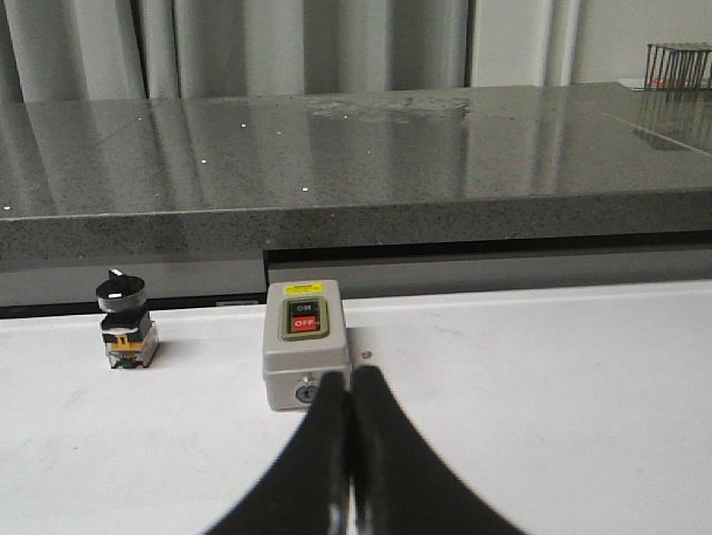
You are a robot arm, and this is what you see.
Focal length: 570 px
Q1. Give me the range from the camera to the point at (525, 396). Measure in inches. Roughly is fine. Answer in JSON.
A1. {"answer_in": 16}

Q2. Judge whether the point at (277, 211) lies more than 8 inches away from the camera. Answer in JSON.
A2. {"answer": true}

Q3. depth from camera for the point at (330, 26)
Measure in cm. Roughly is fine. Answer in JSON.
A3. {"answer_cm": 110}

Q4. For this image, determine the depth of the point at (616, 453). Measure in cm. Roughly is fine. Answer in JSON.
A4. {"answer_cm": 36}

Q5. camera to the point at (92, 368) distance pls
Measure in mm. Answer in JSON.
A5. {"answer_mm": 452}

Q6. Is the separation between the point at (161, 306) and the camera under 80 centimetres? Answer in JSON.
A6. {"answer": true}

